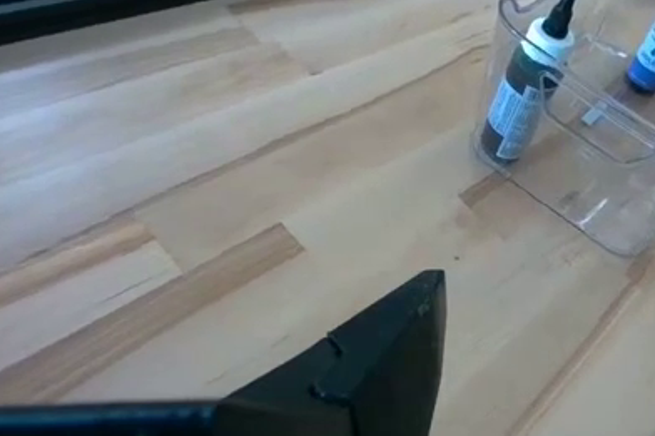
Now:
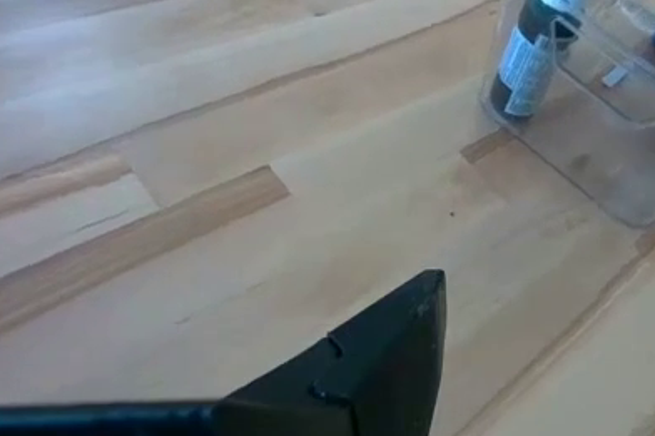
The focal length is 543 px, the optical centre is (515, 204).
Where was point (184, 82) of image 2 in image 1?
[193, 148]
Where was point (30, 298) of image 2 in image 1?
[68, 369]
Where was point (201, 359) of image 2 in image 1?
hidden
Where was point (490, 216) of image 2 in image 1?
[491, 256]
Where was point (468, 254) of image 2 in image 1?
[474, 295]
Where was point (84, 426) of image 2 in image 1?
on the gripper
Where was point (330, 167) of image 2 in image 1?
[338, 221]
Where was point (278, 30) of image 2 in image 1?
[277, 92]
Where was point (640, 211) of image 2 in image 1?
[628, 241]
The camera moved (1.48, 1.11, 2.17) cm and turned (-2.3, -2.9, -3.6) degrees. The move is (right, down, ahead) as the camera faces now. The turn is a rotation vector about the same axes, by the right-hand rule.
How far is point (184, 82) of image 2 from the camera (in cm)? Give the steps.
In image 1: (193, 148)
Lens distortion: small
With the camera's turn undone = (193, 148) rotated by (2.3, 2.9, 3.6) degrees = (232, 109)
Disparity in x = 232 − 184 = 48 px
Pixels from centre = 232 − 515 = -283 px
Depth = (focal length × move right − pixels from centre × move ahead) / disparity = (543 × 1.48 − (-283) × 2.17) / 48 = (803.64 − (-614.11)) / 48 = 1417.75 / 48 = 29.5 cm
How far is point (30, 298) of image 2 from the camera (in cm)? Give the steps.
In image 1: (68, 369)
Lens distortion: too large to triangulate
Estimated depth ≈ 21.6 cm
